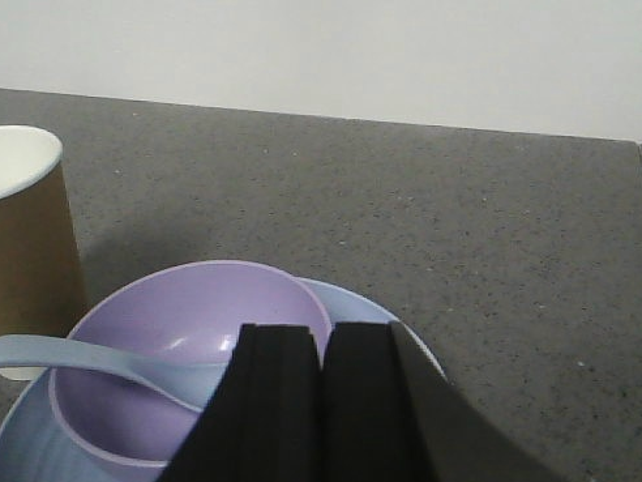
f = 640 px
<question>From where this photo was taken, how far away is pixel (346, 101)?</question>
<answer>About 65.6 cm.</answer>
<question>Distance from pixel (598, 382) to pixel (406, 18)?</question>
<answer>About 36.8 cm.</answer>
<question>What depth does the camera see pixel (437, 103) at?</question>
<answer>About 62.7 cm.</answer>
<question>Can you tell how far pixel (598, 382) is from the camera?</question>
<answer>About 36.6 cm.</answer>
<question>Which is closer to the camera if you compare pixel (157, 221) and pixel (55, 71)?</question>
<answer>Pixel (157, 221).</answer>
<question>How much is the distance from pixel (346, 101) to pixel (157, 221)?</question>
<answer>About 24.3 cm.</answer>
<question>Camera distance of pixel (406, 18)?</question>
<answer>About 58.9 cm.</answer>
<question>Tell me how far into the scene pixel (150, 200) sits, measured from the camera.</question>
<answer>About 55.0 cm.</answer>
